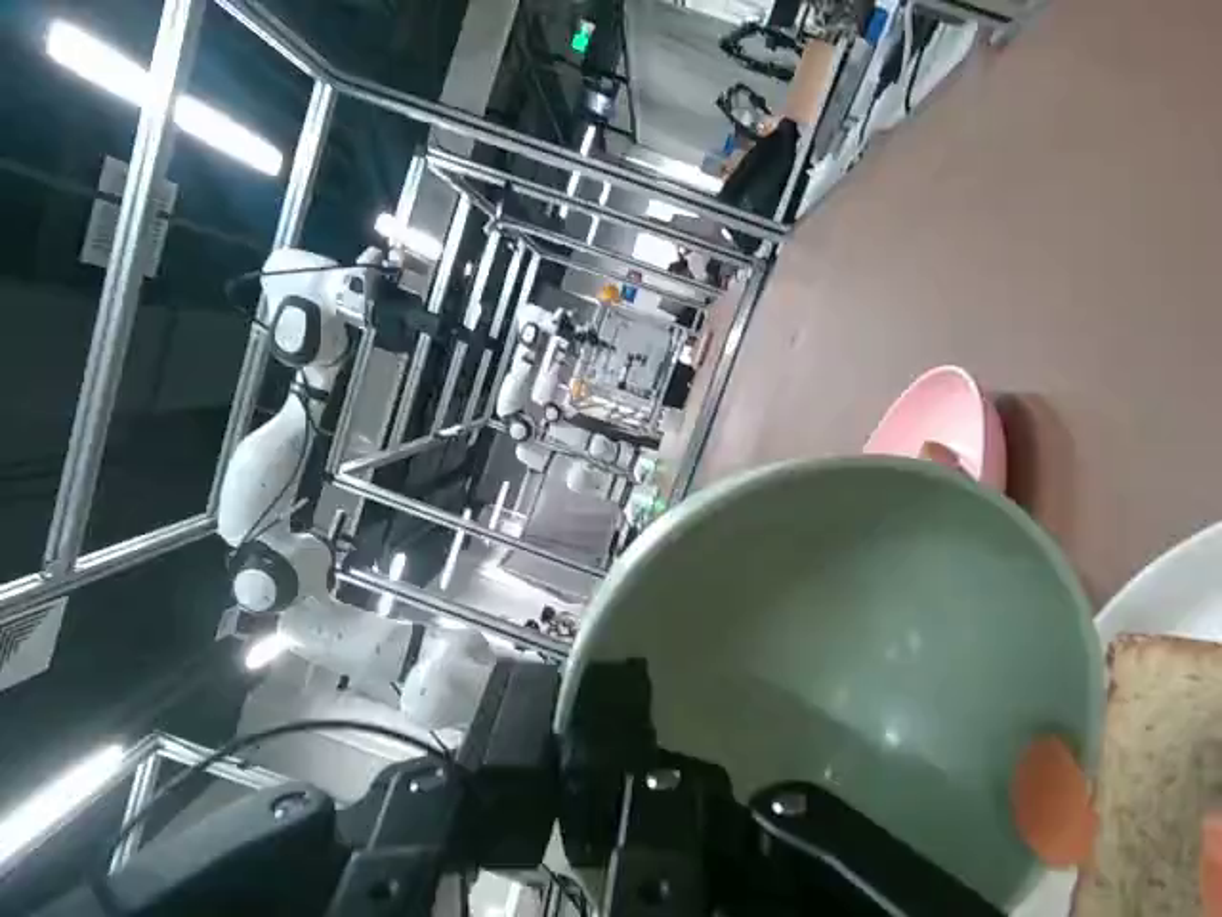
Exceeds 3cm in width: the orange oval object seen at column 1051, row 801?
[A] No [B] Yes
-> [A]
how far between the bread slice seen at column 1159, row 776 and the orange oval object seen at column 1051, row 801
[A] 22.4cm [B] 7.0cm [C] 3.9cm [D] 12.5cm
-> [B]
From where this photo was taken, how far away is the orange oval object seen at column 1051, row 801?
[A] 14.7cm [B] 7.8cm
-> [A]
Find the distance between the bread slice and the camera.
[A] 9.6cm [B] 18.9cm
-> [B]
